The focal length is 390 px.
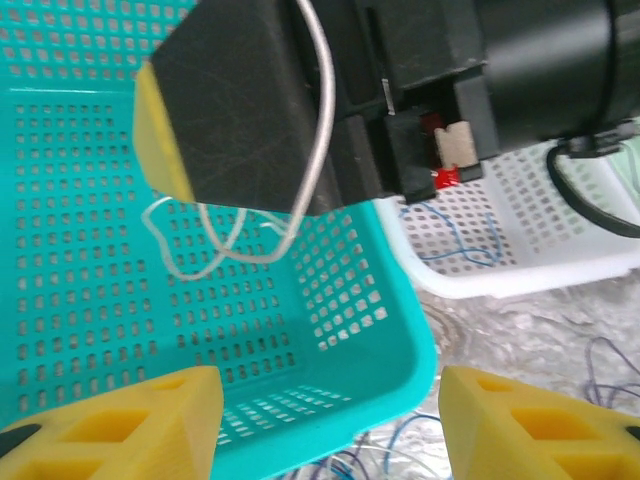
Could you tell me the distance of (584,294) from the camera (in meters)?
0.423

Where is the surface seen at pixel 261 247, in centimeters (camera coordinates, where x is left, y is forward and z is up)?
(5.2, 32.1, -0.6)

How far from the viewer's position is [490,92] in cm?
9.2

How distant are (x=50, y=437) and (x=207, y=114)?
70 mm

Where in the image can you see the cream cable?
(318, 150)

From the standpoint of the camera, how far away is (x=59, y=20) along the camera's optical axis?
292 mm

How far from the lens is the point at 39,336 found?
0.243 meters

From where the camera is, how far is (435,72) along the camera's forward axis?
0.249 feet

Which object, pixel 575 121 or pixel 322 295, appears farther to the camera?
pixel 322 295

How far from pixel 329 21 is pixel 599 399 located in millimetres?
425

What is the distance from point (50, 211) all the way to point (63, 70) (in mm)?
126

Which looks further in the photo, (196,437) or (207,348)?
(207,348)

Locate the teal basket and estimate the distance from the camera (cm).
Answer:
[400, 330], 21.8 cm

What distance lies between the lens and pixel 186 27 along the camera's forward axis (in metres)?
0.089

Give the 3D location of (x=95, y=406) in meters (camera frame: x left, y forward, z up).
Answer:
(0.042, 0.070, -0.030)

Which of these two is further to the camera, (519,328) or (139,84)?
(519,328)

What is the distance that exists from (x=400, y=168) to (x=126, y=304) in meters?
0.236

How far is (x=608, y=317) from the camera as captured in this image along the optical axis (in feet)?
1.374

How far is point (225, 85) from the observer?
90 millimetres
